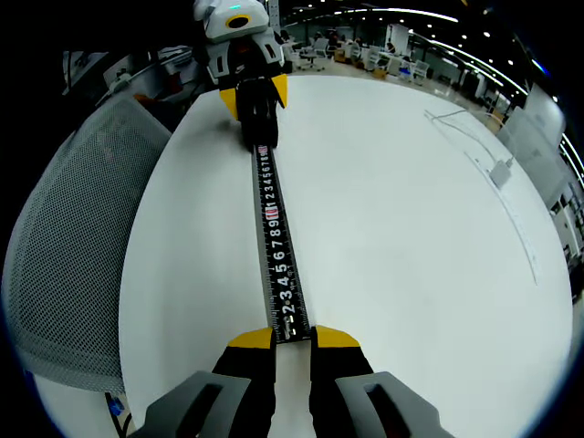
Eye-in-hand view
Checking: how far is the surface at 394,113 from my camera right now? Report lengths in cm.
28.2 centimeters
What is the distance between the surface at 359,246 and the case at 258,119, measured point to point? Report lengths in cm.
18.1 centimeters
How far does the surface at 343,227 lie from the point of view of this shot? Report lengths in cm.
16.3 centimeters
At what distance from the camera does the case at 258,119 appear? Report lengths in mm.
199 millimeters
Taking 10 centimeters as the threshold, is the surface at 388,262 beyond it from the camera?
yes
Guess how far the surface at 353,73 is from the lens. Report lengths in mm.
2584 millimeters
